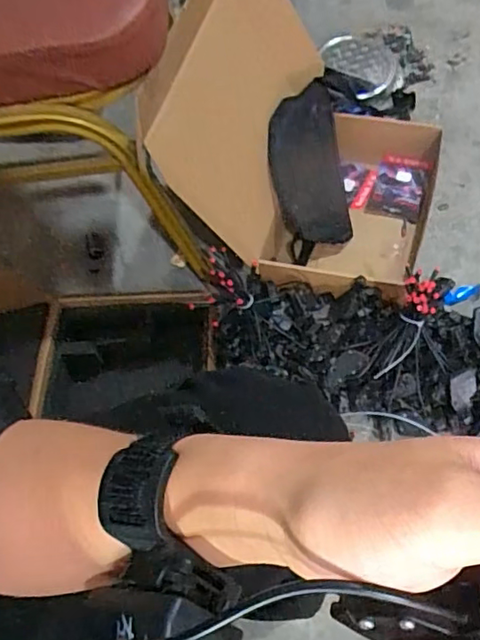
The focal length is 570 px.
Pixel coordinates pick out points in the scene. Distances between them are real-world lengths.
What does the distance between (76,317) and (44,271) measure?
17.8cm

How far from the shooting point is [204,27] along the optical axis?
898mm

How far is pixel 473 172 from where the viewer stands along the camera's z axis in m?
1.06

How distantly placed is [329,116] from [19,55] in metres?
0.56

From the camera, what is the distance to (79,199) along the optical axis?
3.706 ft

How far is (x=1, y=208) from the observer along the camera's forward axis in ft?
3.65

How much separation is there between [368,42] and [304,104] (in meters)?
0.23

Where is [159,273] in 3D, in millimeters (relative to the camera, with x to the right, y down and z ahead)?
(-137, -76, 1124)

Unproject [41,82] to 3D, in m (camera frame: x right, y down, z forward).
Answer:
(-0.202, -0.246, 0.694)

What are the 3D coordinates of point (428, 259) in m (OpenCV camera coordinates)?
(0.355, -0.107, 1.028)

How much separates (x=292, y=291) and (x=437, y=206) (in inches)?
13.05

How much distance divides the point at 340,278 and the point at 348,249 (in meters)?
0.13

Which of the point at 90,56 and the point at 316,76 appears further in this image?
the point at 316,76

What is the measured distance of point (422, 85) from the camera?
3.678 feet

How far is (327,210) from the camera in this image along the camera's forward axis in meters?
1.08

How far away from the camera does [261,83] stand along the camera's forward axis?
3.282 ft

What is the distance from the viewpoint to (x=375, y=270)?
1.06m

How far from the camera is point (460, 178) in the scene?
1066mm

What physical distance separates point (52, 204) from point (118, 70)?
455 millimetres
